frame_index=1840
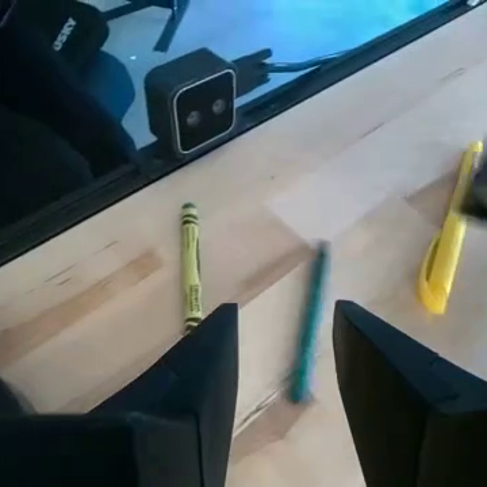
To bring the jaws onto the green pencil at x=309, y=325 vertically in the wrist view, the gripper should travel 5 cm down.
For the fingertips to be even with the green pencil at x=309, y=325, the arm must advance 9 cm.
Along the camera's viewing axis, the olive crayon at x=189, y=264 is 23 cm out.
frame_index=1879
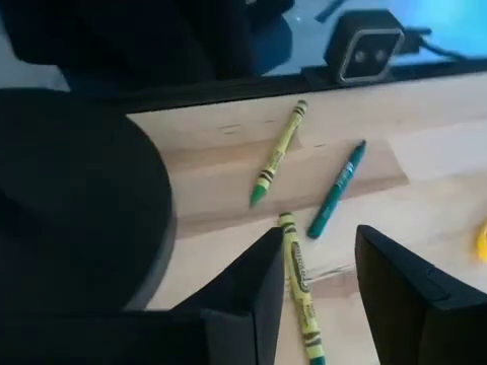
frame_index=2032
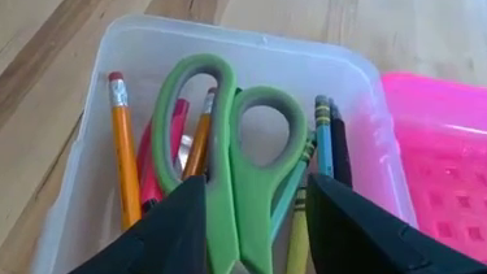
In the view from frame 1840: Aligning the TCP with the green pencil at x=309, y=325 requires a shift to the right.
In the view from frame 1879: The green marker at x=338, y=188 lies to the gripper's right.
